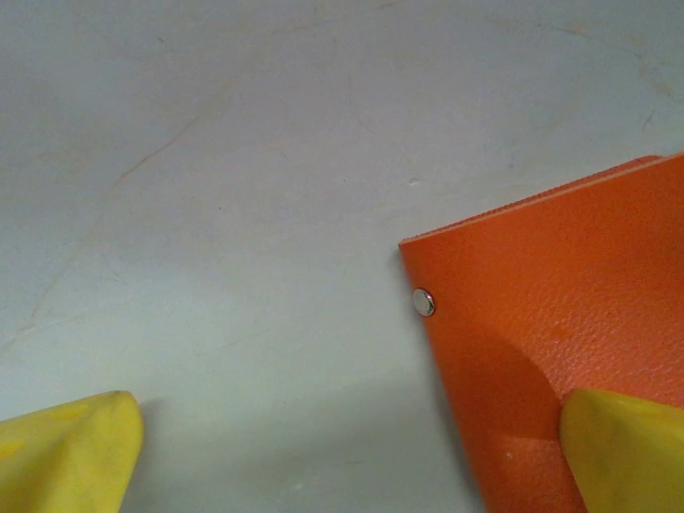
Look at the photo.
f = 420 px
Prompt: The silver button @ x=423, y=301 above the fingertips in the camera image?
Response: yes

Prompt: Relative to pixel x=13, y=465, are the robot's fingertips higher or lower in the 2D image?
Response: higher

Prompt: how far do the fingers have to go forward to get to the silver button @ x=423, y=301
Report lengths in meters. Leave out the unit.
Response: 0.010

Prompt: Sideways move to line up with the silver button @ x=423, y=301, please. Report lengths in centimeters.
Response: 1.6 right

